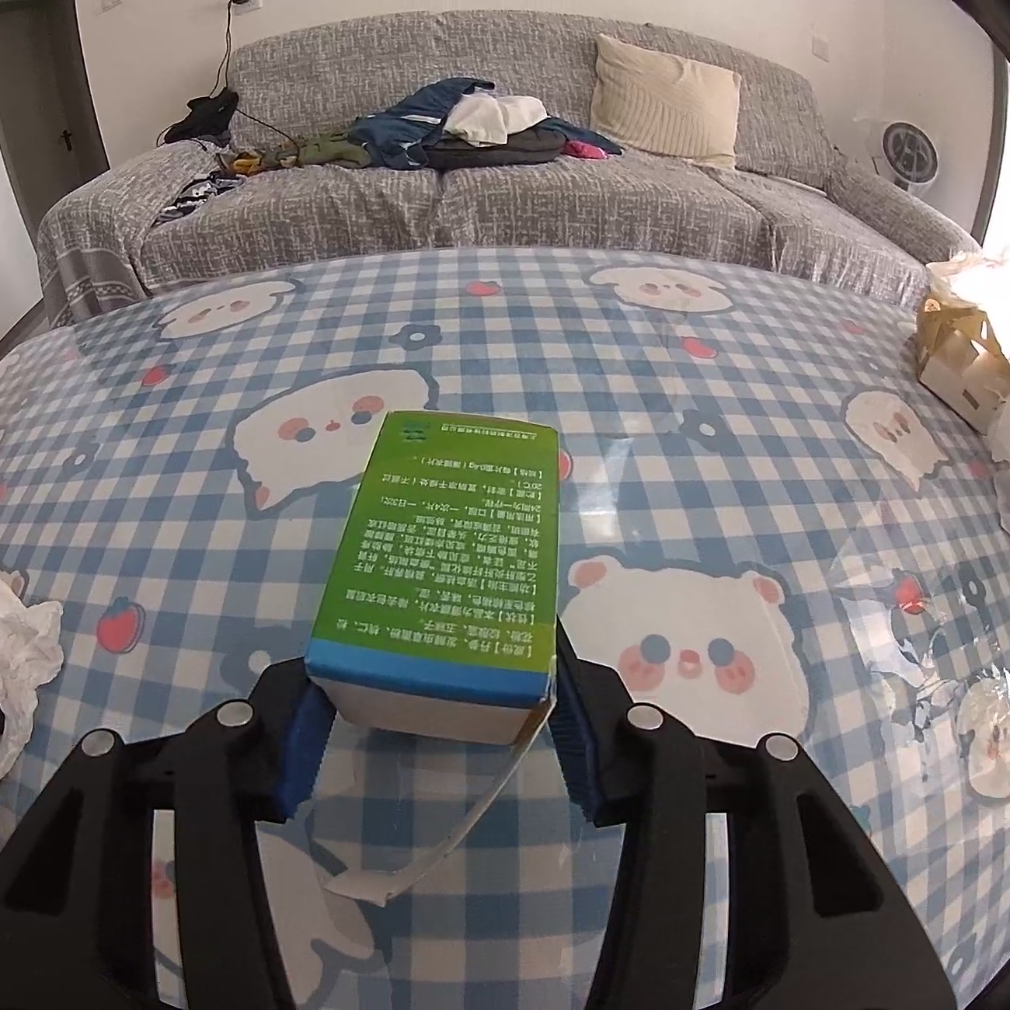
narrower than 0.1 meters, the small cardboard box at x=435, y=618?
Yes.

